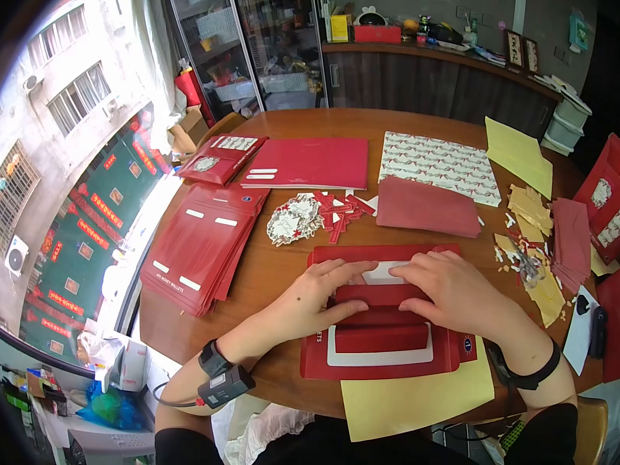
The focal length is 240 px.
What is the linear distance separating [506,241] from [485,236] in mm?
45

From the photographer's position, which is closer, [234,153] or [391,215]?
[391,215]

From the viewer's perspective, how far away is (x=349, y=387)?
0.262 m

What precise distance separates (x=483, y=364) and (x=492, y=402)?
65mm

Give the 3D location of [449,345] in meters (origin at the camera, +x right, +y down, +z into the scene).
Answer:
(0.188, 0.154, 0.257)

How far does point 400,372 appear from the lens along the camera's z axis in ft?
0.851

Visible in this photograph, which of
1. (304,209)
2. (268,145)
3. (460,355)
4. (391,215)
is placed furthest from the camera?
(268,145)

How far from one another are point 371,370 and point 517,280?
0.960 ft

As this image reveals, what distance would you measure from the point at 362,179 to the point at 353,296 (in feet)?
0.788

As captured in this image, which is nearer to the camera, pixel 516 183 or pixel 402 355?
pixel 402 355

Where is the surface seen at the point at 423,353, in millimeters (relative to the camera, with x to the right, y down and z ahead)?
(152, 164, 265)

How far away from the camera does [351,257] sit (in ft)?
1.202

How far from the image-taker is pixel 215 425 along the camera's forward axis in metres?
0.798

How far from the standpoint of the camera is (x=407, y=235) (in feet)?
1.222

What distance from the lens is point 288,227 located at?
414 mm

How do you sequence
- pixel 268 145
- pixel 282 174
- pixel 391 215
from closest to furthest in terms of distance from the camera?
pixel 391 215
pixel 282 174
pixel 268 145

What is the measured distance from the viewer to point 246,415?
1.536 ft

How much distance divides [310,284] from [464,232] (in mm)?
275

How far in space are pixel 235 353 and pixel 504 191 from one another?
573 mm

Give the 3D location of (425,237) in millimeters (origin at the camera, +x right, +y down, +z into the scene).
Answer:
(192, 8, 363)

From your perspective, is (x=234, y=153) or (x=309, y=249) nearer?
(x=309, y=249)

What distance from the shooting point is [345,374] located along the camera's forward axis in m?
0.272

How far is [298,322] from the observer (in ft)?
0.874
